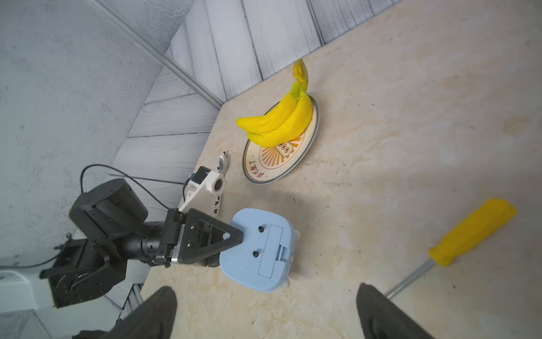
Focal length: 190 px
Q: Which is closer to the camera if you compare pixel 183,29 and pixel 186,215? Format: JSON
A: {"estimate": "pixel 186,215"}
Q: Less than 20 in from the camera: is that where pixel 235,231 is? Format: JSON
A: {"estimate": true}
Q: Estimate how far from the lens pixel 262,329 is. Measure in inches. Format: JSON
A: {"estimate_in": 10.5}
